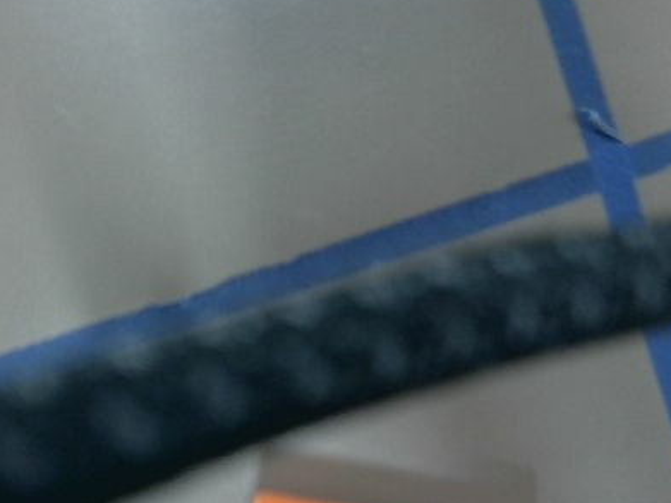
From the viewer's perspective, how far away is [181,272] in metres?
0.229

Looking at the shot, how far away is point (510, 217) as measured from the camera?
230 mm

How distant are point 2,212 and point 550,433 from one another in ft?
0.560

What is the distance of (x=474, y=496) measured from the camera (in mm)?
231

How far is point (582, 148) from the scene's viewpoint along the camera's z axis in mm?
230

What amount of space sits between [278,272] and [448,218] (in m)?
0.051

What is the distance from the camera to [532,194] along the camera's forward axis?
230mm

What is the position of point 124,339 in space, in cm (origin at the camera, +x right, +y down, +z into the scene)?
(-6.1, 2.5, 22.9)

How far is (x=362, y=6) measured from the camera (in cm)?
22.9

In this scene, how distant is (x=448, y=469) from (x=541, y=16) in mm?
133

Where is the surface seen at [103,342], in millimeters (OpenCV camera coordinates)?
(-67, 26, 228)

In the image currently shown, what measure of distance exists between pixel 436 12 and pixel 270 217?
0.075m

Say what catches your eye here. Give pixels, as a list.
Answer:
- black cable (266, 387)

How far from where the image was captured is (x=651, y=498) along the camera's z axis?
0.761 ft

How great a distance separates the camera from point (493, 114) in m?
0.230
